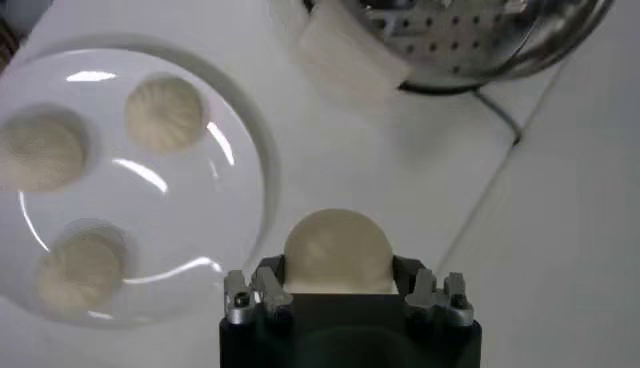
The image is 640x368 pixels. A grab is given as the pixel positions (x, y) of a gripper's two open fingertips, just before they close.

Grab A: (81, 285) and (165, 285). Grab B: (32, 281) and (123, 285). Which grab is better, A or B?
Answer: B

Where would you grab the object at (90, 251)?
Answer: [[47, 248], [114, 298]]

